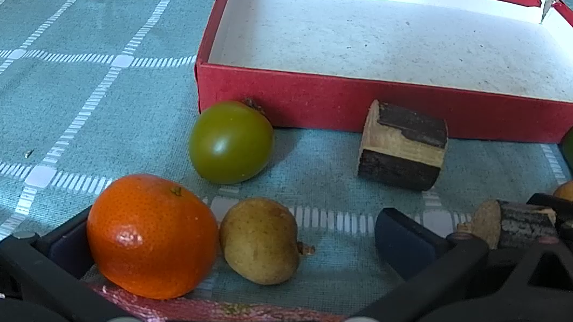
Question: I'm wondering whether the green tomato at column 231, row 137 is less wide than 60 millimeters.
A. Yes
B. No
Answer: A

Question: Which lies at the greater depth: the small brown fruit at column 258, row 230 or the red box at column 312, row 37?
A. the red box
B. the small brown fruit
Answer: A

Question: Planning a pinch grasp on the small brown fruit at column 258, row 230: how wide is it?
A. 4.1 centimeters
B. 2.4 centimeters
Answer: B

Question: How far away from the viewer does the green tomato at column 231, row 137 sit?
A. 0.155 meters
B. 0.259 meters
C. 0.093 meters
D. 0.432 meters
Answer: A

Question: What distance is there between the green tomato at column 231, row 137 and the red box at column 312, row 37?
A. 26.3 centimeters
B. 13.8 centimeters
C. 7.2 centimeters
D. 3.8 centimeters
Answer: B

